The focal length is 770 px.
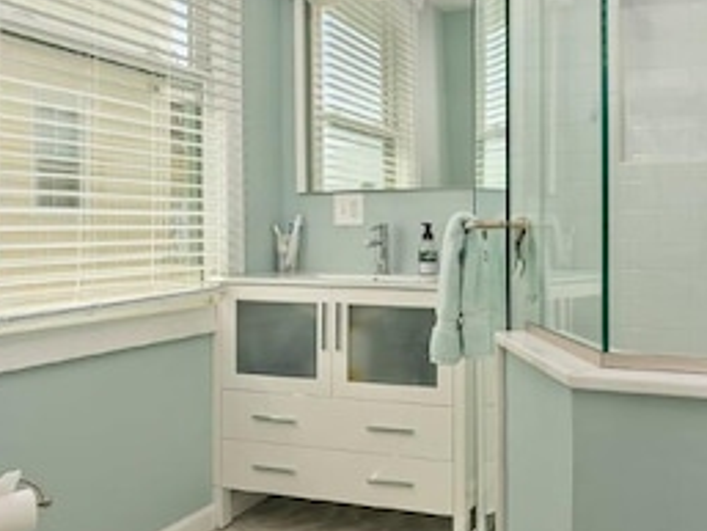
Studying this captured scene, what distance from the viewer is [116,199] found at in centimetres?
239

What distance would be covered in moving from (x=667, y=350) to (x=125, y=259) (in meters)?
1.72

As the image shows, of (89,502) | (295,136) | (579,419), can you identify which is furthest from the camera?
(295,136)

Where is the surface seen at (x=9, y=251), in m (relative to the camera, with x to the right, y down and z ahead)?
(-0.81, -0.04, 2.06)

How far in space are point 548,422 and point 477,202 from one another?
3.62ft

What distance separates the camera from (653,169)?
1.49 metres

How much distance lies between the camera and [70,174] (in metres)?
2.24

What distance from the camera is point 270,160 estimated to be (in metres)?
3.03

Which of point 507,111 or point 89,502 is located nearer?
point 507,111

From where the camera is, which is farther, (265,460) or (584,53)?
(265,460)

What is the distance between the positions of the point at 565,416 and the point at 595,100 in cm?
59

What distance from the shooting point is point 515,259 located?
5.34ft

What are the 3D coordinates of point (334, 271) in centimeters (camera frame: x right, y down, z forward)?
(-5, 2, 299)

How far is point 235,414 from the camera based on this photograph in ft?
8.86

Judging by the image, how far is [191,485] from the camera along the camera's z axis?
104 inches

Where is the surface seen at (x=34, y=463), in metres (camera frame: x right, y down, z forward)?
(-0.77, 0.49, 2.13)

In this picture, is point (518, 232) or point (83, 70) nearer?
point (518, 232)

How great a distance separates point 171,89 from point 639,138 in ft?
5.38

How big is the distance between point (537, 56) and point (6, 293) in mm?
1400

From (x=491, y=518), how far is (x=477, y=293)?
53cm

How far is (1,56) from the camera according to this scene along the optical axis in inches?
80.1

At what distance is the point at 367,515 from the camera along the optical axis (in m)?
2.77

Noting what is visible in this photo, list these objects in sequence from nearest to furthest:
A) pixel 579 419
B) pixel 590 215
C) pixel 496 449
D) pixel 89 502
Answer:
pixel 579 419 → pixel 590 215 → pixel 496 449 → pixel 89 502
